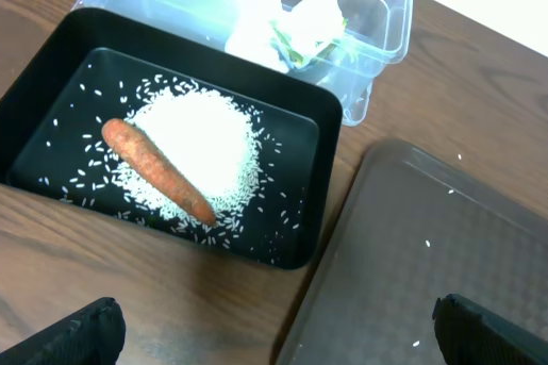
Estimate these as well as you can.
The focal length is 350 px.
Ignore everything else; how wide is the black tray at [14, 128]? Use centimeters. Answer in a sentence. The black tray at [14, 128] is approximately 18.1cm in width.
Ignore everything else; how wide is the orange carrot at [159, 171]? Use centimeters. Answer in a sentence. The orange carrot at [159, 171] is approximately 2.5cm in width.
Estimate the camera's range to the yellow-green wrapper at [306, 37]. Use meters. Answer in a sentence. The camera is separated from the yellow-green wrapper at [306, 37] by 0.326m.
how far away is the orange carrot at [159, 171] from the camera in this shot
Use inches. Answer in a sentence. From the viewpoint of this photo, the orange carrot at [159, 171] is 11.6in away.
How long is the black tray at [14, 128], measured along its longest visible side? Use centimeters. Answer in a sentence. The real-world length of the black tray at [14, 128] comes to approximately 27.5cm.
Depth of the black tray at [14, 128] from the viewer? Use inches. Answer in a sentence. From the lens, the black tray at [14, 128] is about 11.2in away.
